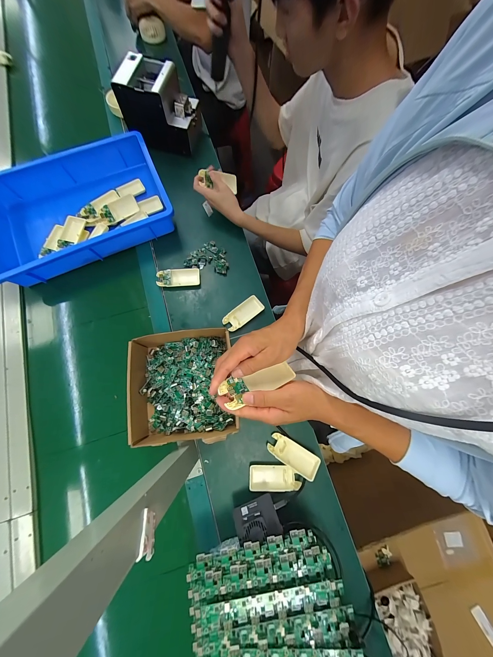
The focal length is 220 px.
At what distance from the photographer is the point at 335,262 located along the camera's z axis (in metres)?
0.207

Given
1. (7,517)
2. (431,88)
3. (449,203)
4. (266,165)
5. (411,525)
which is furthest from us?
(266,165)

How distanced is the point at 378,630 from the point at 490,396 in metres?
0.593

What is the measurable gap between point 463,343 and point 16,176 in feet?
3.161

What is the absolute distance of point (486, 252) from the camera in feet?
0.426

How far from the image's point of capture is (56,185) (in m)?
0.641

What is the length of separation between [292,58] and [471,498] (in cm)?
69.8

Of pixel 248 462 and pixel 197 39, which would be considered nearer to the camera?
pixel 248 462

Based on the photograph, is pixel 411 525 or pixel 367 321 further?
pixel 411 525

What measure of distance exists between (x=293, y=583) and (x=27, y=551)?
497 mm

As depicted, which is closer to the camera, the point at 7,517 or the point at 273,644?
the point at 273,644

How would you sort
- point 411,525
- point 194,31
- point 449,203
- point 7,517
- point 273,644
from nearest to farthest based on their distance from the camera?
point 449,203
point 273,644
point 7,517
point 411,525
point 194,31

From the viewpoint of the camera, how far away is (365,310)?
18.0 centimetres

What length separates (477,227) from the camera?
0.451ft

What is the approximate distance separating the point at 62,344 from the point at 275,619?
671 millimetres

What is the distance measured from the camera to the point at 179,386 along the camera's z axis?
0.477m

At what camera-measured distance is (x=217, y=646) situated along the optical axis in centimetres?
31.1

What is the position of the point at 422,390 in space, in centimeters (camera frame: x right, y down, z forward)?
(12.0, 4.2, 15.1)

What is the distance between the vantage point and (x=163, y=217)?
54.0 cm

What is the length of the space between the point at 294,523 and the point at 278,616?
120 mm

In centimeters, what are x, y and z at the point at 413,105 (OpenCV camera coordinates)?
(13.7, -18.3, 18.1)

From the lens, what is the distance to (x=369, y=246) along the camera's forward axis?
0.181 m

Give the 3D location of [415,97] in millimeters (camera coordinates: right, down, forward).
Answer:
(139, -189, 182)
